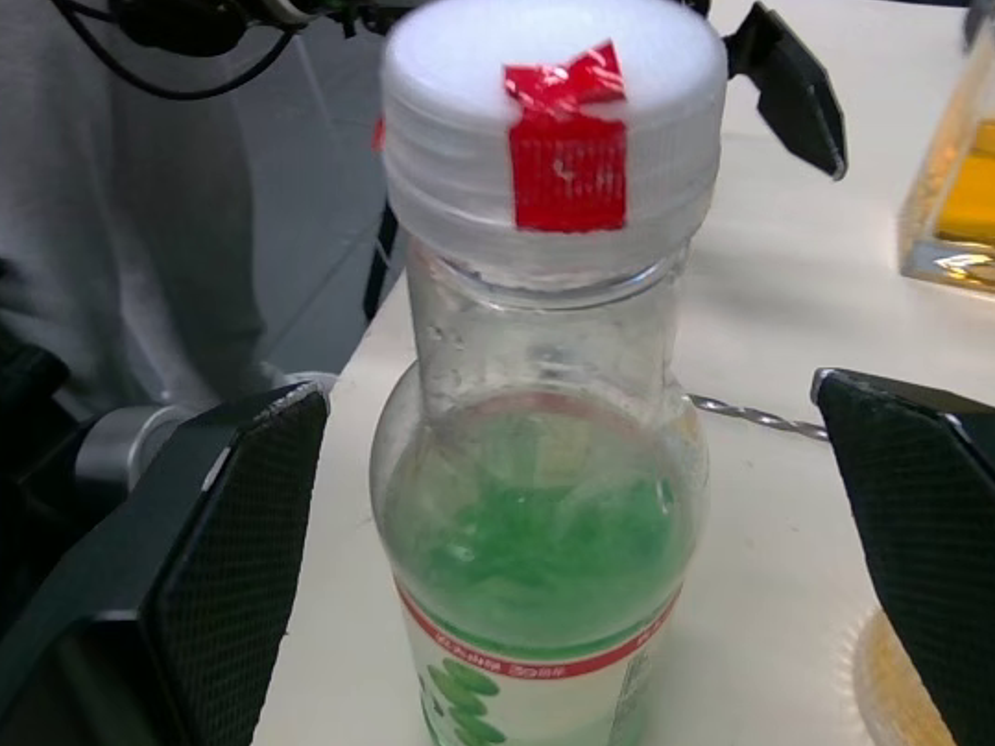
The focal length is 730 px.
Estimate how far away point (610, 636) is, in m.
0.128
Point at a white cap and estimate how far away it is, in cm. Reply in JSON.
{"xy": [453, 113], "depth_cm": 6.7}
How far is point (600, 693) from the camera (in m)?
0.144
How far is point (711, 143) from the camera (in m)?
0.075
